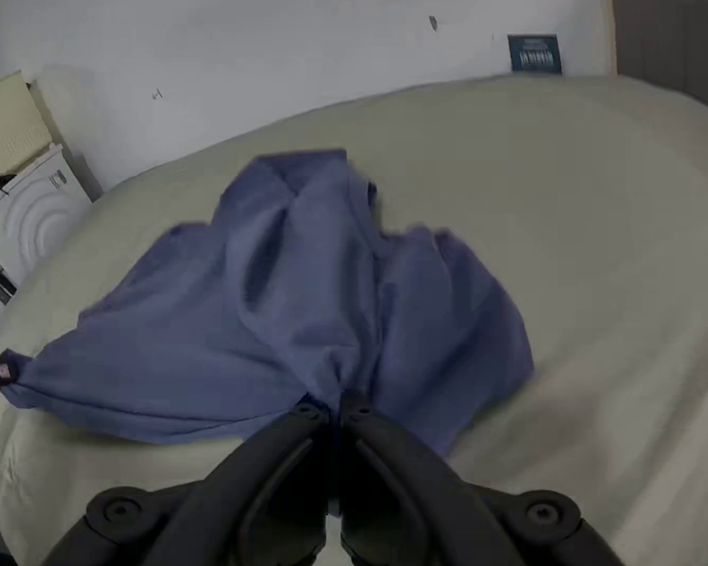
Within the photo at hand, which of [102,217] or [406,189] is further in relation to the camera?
[102,217]

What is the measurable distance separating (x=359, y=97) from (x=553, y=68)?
64.6 centimetres

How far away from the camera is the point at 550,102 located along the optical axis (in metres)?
0.406

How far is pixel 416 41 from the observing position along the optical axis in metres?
0.666

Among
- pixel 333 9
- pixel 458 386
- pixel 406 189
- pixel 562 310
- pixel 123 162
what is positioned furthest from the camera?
pixel 123 162

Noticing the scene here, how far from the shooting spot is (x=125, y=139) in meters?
0.920

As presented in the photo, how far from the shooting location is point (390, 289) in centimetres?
16.8

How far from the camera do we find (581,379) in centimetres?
13.2

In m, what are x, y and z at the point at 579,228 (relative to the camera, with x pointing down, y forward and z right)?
(-0.042, 0.202, 0.190)

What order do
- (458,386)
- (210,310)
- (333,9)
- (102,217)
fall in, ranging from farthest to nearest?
(102,217) > (333,9) > (210,310) > (458,386)

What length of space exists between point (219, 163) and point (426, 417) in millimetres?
695

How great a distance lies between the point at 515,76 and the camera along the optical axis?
2.006 feet

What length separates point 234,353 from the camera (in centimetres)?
18.1

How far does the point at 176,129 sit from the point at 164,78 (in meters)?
0.211

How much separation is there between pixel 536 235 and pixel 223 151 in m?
0.794

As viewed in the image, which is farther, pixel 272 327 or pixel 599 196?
pixel 599 196

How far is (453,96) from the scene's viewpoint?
21.41 inches

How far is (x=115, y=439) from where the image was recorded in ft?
0.543

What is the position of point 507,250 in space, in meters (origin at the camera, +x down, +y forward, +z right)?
(-0.023, 0.211, 0.118)

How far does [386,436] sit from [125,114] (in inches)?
55.00

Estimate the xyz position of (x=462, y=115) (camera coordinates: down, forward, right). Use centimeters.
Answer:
(-28.0, 43.5, 18.9)

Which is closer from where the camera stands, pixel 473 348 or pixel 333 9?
pixel 473 348

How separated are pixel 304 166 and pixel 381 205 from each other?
9.2 cm
